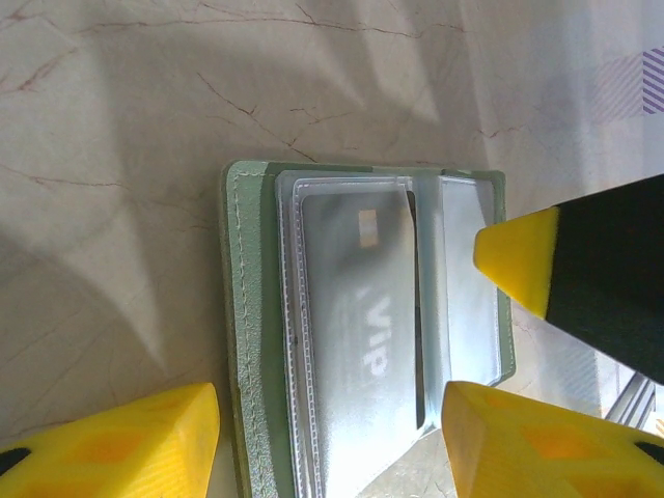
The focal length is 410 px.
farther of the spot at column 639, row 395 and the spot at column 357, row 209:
the spot at column 639, row 395
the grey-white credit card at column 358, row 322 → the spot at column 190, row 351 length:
0.048 meters
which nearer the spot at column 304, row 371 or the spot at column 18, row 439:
the spot at column 18, row 439
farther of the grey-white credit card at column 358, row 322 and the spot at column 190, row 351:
the grey-white credit card at column 358, row 322
